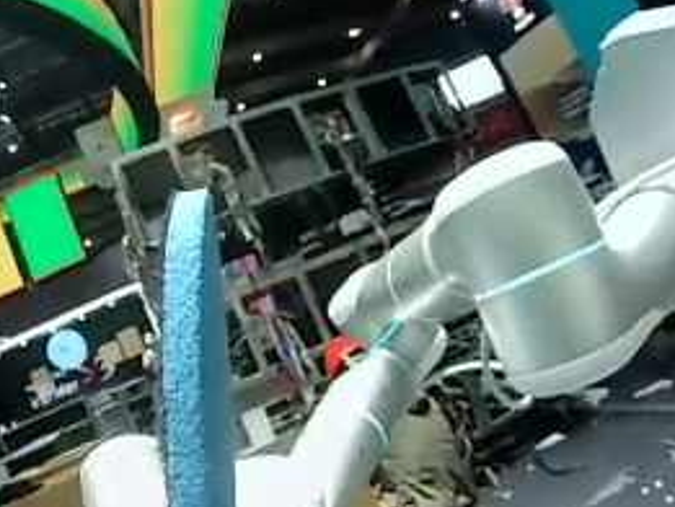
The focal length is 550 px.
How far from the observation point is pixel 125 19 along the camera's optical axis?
510.2 centimetres

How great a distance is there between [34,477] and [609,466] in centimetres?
335.5

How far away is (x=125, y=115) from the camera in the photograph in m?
6.128

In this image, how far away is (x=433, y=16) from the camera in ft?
24.149

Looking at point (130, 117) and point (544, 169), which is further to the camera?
point (130, 117)

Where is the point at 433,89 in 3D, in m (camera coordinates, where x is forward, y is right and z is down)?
(2.748, 0.512, -0.862)

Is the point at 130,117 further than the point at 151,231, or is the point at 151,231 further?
the point at 130,117

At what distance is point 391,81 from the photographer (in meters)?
2.710

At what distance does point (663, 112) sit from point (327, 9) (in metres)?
6.965

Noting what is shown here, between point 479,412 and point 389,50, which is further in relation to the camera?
point 389,50

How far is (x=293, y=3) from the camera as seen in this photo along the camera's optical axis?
20.823 feet

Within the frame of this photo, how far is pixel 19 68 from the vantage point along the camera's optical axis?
16.417 ft

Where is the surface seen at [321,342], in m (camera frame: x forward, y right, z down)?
(2.461, -0.069, 0.402)

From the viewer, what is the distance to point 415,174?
2880 millimetres

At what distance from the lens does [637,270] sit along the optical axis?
15.07 inches

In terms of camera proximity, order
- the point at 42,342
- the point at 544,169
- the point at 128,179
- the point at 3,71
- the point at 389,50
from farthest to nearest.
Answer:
1. the point at 389,50
2. the point at 42,342
3. the point at 3,71
4. the point at 128,179
5. the point at 544,169

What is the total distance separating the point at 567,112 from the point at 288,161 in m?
5.205

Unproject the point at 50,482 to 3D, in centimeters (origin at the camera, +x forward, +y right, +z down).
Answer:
(263.6, -164.2, 128.6)

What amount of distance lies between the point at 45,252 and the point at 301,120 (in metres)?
4.820

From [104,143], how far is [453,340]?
5396mm

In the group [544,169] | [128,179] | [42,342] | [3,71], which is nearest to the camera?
[544,169]

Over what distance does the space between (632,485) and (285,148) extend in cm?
211.4

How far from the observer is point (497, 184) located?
0.371 m
